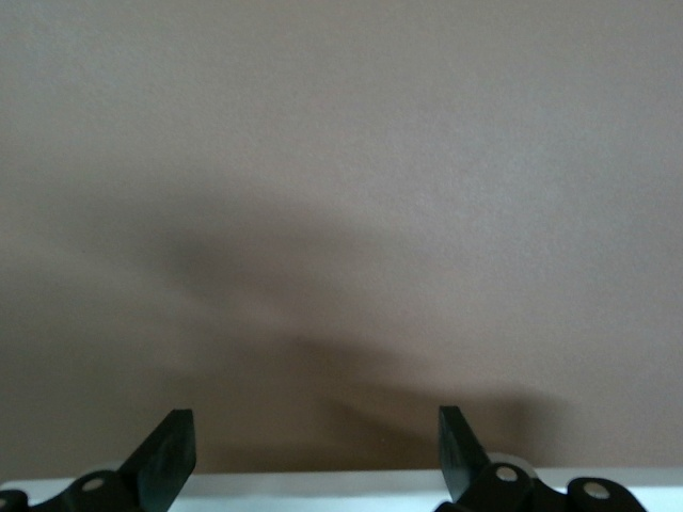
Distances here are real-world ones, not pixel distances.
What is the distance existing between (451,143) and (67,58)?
19.1cm

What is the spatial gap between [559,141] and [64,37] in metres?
0.244

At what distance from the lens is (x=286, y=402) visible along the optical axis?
22.0 centimetres

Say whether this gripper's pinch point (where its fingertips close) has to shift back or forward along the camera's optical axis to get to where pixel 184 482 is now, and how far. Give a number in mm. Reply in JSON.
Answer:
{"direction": "back", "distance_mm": 24}

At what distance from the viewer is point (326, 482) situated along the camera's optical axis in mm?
156

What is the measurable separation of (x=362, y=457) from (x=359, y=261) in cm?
10.7

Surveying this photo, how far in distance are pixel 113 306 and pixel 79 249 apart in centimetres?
3.4

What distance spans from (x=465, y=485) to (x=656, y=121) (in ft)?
0.626

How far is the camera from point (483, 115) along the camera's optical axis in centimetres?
19.7

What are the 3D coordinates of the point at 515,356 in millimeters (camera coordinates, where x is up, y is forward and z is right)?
(-50, 212, 88)

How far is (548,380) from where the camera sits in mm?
213

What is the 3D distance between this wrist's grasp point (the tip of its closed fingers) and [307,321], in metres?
0.059

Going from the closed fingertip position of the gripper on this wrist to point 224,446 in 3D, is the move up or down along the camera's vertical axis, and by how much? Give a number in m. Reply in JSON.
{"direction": "down", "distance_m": 0.039}

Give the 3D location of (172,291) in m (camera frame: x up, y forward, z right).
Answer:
(-0.016, 0.213, -0.089)

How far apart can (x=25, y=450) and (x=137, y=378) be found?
0.079 metres

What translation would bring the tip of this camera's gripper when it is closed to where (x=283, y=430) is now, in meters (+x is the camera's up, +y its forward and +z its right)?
(-0.029, 0.057, -0.023)

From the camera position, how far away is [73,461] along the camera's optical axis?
0.228 m

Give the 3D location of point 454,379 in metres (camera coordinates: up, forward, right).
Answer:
(-0.062, 0.215, 0.057)

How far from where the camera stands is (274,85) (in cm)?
19.8

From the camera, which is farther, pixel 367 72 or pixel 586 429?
pixel 586 429

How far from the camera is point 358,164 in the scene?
0.202 m

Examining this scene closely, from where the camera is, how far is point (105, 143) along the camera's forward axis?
8.04 inches

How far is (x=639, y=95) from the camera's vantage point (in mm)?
194

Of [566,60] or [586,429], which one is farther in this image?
[586,429]
